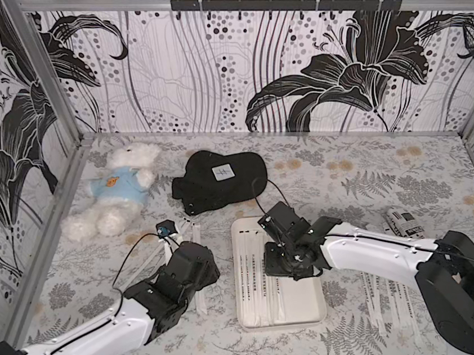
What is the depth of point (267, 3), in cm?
92.6
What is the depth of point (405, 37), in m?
1.05
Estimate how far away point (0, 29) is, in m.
0.91
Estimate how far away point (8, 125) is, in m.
0.94
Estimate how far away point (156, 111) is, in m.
1.22
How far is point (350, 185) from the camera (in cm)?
111.9
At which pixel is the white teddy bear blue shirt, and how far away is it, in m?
(116, 203), 1.002 m
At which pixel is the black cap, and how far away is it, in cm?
(210, 180), 108.7 cm
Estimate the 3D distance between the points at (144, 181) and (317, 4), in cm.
57.2
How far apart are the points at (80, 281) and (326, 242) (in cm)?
61.0
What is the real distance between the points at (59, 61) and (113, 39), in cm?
16.7
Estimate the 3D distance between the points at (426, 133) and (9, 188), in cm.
115.5
